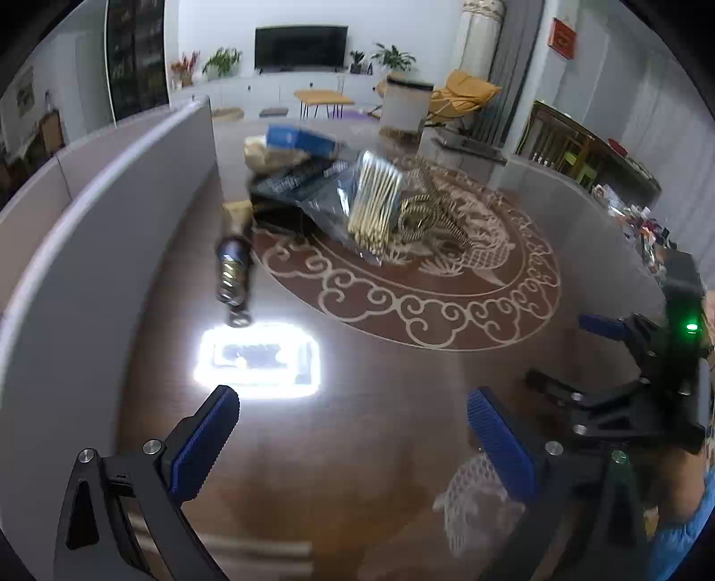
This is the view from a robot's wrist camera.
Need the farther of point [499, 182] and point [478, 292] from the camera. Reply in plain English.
It would be point [499, 182].

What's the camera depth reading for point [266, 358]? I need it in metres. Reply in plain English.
Somewhere near 0.168 metres.

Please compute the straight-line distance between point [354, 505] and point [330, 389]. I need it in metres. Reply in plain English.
Best guess: 0.071 metres.

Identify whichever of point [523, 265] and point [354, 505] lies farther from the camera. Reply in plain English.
My answer is point [523, 265].

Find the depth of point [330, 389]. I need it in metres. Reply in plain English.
Looks like 0.161 metres.

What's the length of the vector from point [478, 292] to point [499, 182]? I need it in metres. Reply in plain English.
They're about 0.273 metres apart.

